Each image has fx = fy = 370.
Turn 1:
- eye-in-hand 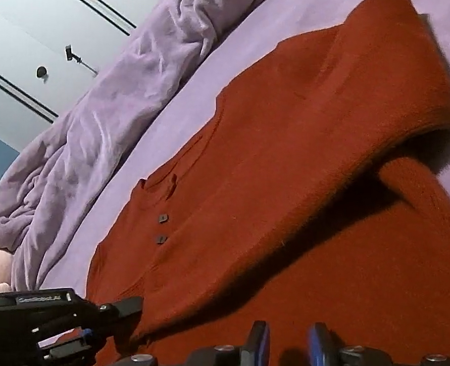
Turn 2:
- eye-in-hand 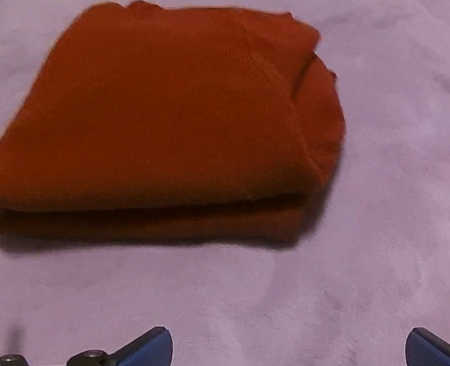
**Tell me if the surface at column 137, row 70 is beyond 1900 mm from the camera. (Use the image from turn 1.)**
No.

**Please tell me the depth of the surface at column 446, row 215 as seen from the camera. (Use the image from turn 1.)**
Around 124 mm.

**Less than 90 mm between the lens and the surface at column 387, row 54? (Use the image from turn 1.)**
No.

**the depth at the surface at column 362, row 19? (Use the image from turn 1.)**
Around 221 mm.

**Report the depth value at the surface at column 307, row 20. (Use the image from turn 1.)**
Around 411 mm.

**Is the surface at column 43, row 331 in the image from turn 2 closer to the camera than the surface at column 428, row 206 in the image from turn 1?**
No.

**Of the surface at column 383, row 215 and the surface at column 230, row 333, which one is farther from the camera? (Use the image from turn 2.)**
The surface at column 383, row 215.

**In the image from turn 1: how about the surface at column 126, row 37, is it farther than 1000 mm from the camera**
Yes.

